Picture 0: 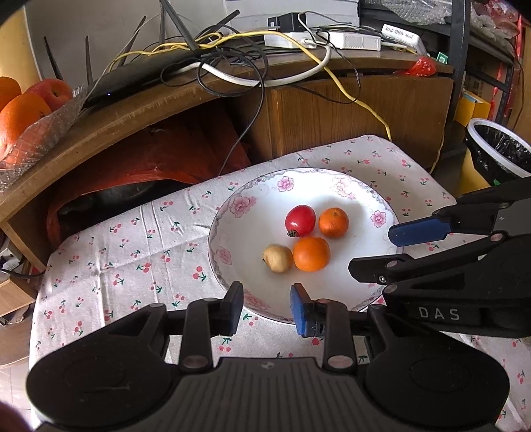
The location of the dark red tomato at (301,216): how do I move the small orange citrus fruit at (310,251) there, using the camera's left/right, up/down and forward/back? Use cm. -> 0.4 to the left, then 3.1 up, then 2.9 forward
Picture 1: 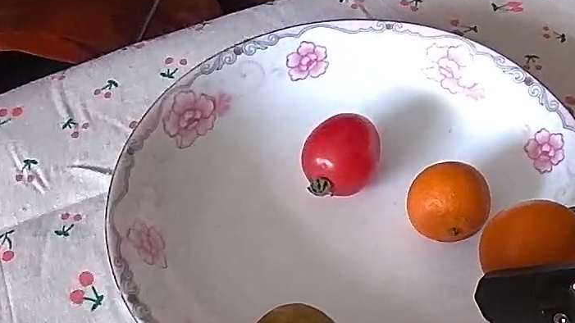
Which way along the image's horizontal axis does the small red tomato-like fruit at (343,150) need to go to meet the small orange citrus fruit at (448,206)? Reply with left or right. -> right
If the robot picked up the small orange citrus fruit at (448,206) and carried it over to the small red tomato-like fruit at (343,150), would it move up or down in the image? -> up
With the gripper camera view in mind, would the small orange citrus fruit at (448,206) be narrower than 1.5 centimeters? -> No.
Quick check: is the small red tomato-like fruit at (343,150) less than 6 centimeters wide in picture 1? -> Yes.
